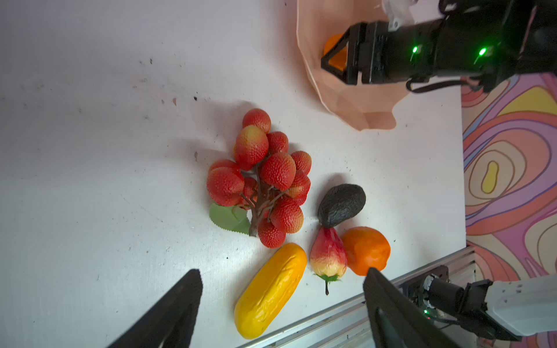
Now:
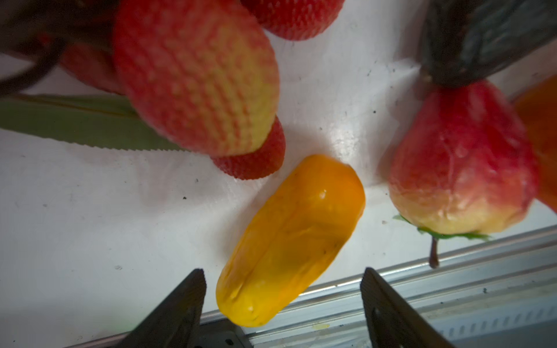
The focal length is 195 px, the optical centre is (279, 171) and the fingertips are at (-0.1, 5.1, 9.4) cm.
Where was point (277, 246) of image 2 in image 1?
[280, 276]
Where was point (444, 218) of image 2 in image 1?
[328, 267]
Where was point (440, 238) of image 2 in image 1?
[327, 281]
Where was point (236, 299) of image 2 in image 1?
[258, 306]
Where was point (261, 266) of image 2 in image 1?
[272, 287]
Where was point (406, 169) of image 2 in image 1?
[317, 251]
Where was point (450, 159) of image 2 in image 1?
[328, 248]
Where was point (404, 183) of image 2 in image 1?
[317, 256]
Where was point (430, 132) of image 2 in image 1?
[322, 240]
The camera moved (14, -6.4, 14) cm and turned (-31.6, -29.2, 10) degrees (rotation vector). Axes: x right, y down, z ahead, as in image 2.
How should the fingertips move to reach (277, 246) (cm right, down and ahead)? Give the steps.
Same point in image 1: (280, 276)
Lens distortion: small
Corrected for the turn = (280, 276) rotated by (31.6, 29.2, -10) degrees = (394, 153)
Disparity in x = 394 − 277 = 117 px
Pixels from centre = 394 − 279 = 115 px
Depth = (focal length × move right − pixels from centre × move ahead) / disparity = (195 × 14 − 115 × 14) / 117 = (2730 − 1610) / 117 = 1120 / 117 = 9.6 cm
Right of the camera ≈ -0.1 cm
Down from the camera ≈ 3.4 cm
Offset = (right, down, depth) − fingertips = (-0.1, 3.4, 9.6) − (-0.1, 5.1, 9.4) = (0.0, -1.7, 0.2) cm
Between the fingers? maybe
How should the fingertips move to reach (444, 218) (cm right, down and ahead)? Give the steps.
Same point in image 1: (328, 267)
Lens distortion: small, but non-square pixels can throw off triangulation
Estimated depth ≈ 8.6 cm
Right of the camera = (x − centre x) × depth / focal length = (444 − 279) × 8.6 / 195 = 7.3 cm
Down from the camera = (y − centre y) × depth / focal length = (218 − 171) × 8.6 / 195 = 2.1 cm
Offset = (right, down, depth) − fingertips = (7.3, 2.1, 8.6) − (-0.1, 5.1, 9.4) = (7.4, -3.0, -0.8) cm
Between the fingers? no
